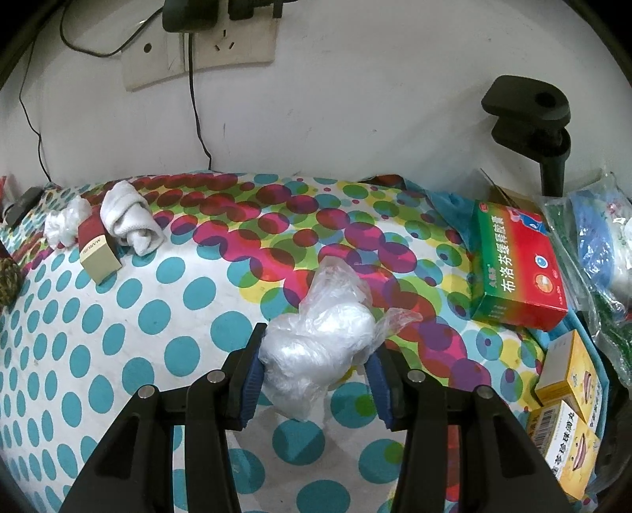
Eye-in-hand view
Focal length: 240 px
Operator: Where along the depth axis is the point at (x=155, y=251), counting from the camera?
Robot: ~159mm
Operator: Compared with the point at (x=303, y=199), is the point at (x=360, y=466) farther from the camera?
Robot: no
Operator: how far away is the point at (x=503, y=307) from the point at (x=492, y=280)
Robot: ~19mm
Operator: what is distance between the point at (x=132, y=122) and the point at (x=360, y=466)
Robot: ~358mm
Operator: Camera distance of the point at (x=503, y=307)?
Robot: ~116mm
